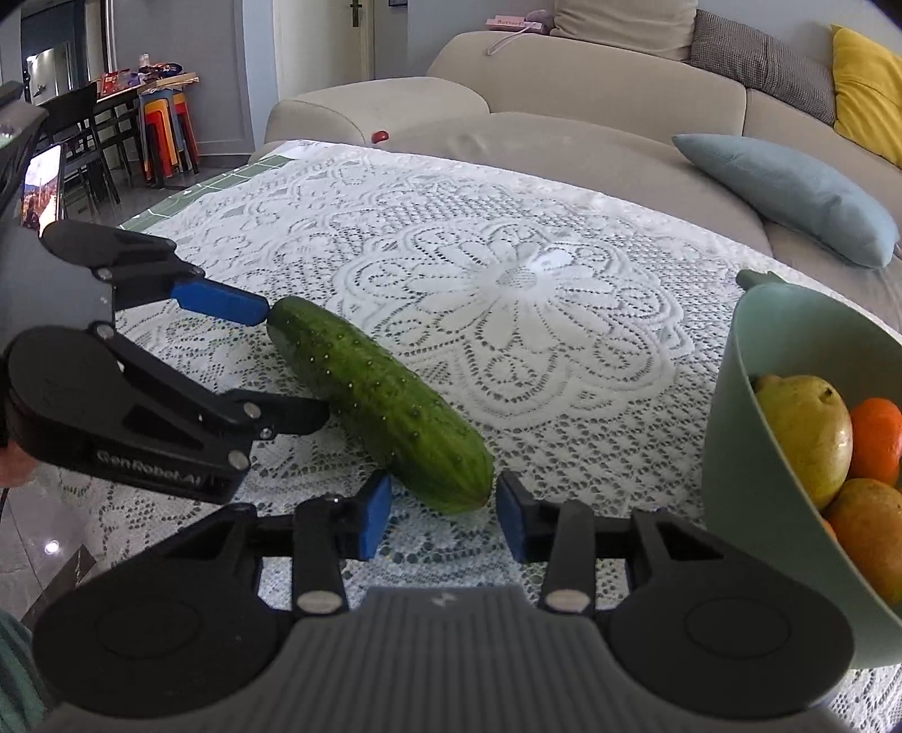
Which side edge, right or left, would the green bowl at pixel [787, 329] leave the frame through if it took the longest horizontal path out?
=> Left.
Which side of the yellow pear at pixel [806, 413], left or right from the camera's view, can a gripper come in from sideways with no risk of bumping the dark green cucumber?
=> Right.
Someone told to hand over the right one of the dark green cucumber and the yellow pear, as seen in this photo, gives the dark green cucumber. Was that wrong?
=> Yes.
